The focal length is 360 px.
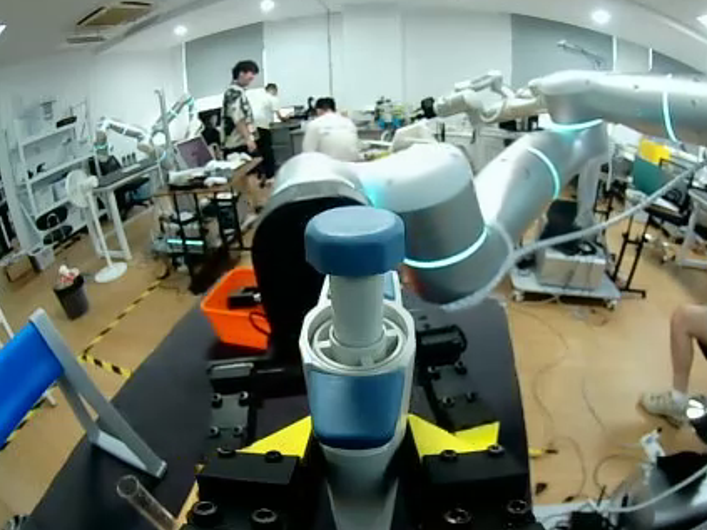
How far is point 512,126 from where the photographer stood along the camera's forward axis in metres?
3.911

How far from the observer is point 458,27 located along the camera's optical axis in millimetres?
4055

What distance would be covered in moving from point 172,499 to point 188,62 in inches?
263.38

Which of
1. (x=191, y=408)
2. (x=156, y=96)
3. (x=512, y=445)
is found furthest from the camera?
(x=156, y=96)

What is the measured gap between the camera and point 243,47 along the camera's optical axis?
483.4cm

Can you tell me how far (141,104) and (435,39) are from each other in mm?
4532

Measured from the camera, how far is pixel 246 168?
7.278ft

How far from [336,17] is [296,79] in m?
1.183

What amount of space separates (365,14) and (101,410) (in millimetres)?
5310

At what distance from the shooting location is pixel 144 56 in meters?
4.266

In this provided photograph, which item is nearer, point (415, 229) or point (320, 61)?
point (415, 229)

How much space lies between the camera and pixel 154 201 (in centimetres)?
395.4

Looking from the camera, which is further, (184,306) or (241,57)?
(241,57)

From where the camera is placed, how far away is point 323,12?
172.19 inches

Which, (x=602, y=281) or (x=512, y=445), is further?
(x=602, y=281)

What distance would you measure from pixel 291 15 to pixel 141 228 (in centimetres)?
376.7

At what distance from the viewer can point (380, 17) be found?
408.7cm

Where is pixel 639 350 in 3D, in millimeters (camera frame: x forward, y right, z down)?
(1530, 1666, 467)

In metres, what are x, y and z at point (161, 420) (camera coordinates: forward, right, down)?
(0.476, -0.315, 0.248)

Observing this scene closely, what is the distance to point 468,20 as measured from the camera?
3973 millimetres

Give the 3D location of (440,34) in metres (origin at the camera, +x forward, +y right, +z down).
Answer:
(4.163, 1.206, -3.296)

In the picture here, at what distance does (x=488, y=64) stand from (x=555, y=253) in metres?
3.714

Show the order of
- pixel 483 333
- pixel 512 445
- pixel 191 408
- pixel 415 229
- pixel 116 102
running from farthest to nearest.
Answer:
pixel 116 102 → pixel 483 333 → pixel 191 408 → pixel 512 445 → pixel 415 229
